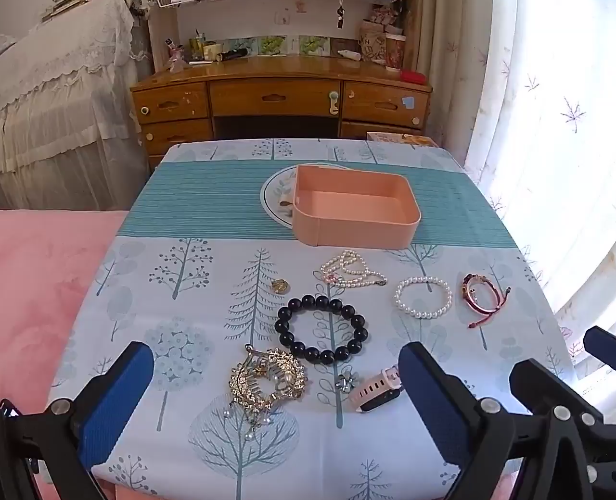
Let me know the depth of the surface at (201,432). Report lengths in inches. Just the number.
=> 8.7
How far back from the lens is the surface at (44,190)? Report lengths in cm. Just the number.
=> 106.8
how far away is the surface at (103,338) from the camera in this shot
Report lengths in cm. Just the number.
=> 27.5
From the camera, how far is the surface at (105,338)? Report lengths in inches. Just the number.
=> 10.8
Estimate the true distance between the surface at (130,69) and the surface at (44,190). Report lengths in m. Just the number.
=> 0.783
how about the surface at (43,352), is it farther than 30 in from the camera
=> no
